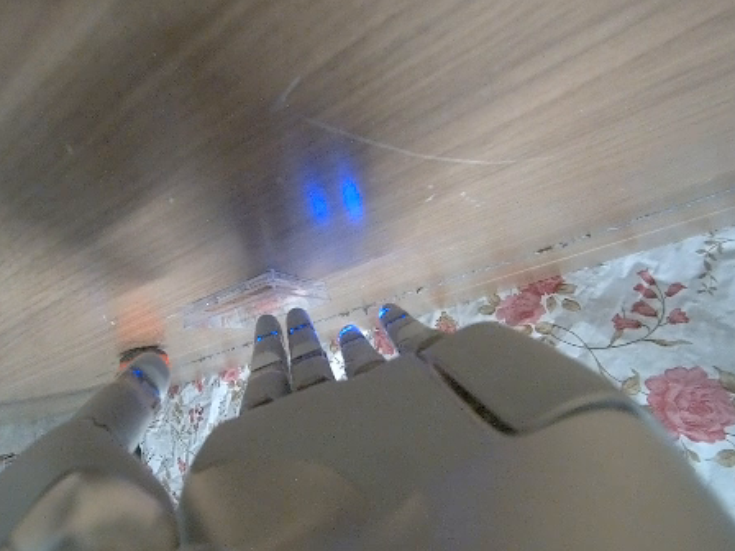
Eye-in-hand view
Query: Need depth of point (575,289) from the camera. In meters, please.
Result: 0.587
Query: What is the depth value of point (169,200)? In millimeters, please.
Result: 105
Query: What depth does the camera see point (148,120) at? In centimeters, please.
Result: 7.5
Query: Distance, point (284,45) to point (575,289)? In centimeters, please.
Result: 60.2
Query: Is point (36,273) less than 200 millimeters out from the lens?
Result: yes
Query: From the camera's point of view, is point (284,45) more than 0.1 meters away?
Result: no
